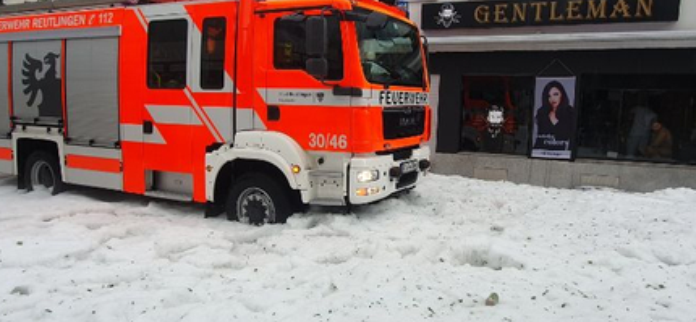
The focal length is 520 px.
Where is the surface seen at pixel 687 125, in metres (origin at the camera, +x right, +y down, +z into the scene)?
(6.93, -0.73, 10.25)

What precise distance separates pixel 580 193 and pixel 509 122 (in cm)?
310

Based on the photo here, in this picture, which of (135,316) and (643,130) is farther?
(643,130)

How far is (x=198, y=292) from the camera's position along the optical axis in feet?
14.0

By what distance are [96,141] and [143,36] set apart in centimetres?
169

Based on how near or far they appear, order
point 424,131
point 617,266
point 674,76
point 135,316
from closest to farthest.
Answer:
1. point 135,316
2. point 617,266
3. point 424,131
4. point 674,76

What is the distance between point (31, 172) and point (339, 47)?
577cm

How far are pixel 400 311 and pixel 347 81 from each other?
2855mm

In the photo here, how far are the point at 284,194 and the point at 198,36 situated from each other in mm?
2268

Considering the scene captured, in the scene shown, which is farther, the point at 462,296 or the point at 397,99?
the point at 397,99

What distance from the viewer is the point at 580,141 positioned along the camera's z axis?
1106 cm

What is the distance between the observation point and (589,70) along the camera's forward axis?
10.7 metres

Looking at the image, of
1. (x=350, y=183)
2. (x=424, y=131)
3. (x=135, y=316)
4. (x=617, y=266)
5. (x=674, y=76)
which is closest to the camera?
(x=135, y=316)

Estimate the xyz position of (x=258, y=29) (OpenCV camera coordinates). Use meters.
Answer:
(-1.05, -1.56, 6.28)

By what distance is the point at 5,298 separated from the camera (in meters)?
4.15

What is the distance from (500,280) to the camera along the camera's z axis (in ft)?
14.7

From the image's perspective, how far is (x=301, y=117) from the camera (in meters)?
6.14

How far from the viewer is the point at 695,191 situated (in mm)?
8774

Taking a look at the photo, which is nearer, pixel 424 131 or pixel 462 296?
pixel 462 296

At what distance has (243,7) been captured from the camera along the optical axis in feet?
20.8

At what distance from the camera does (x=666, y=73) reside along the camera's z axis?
10.2m

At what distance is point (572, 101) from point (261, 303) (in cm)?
910

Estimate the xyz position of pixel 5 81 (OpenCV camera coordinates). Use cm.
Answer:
(-533, -125, 850)
